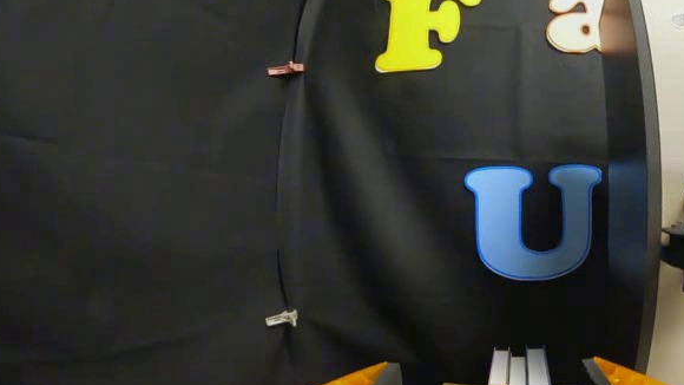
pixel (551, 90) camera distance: 0.727 m
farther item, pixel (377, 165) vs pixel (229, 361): pixel (377, 165)
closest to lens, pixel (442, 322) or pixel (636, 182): pixel (636, 182)
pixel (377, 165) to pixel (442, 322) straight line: 0.458 m
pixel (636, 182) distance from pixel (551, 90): 0.470 m
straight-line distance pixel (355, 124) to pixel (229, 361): 0.694 m
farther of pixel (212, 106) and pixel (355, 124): pixel (355, 124)
